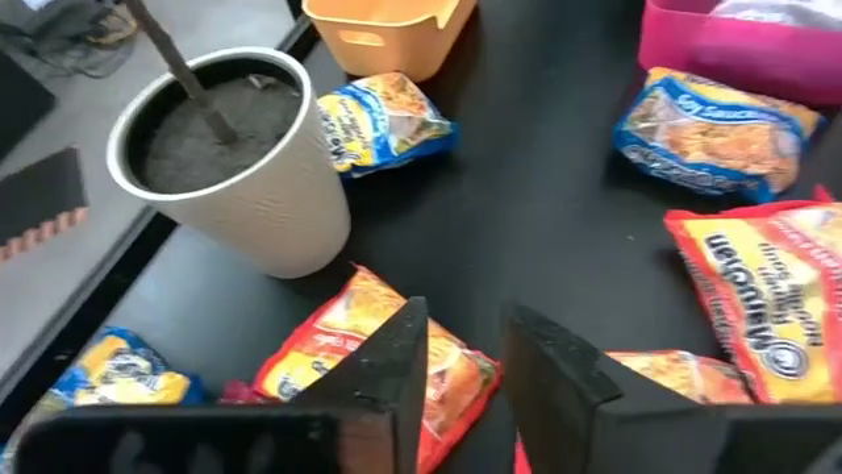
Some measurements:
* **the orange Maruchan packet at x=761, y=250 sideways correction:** Right by 20.2 cm.
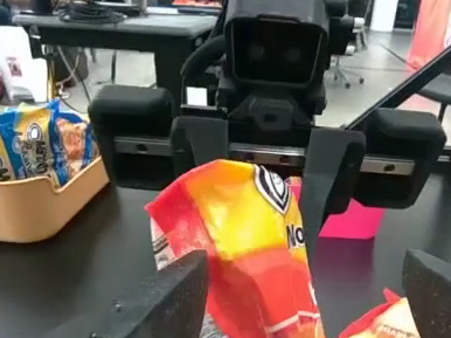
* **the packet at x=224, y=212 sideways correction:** Left by 2.5 cm.
